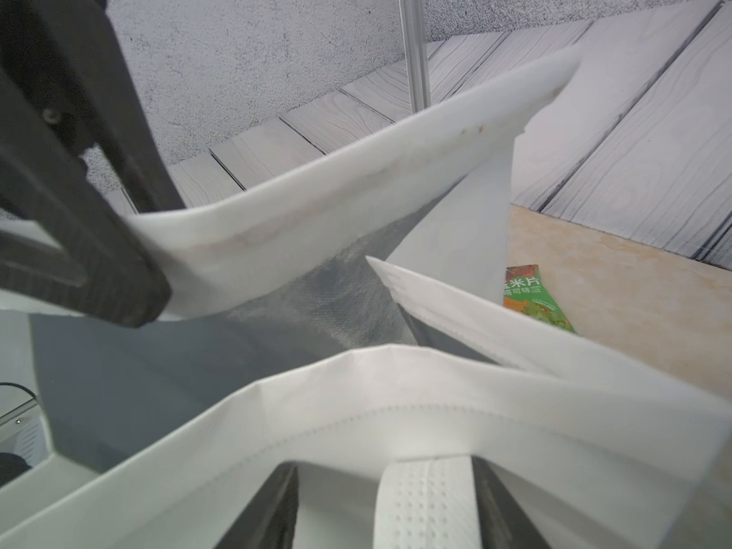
- Give me the depth of the white loop handle near (424, 503). Answer in cm. Leave out the unit.
= 6.4
- What's the range from the camera to the spot at (113, 254), in cm? Leave out the unit.
= 7.2
- What distance is the spot at (403, 49) from the camera at, in cm? Leave out the unit.
= 62.5
- Which one is closer up, the spot at (289, 122) or the spot at (680, 183)?
= spot at (680, 183)
- I'd like the distance from the camera to the spot at (573, 24). Answer in cm. Leave out the unit.
= 43.6
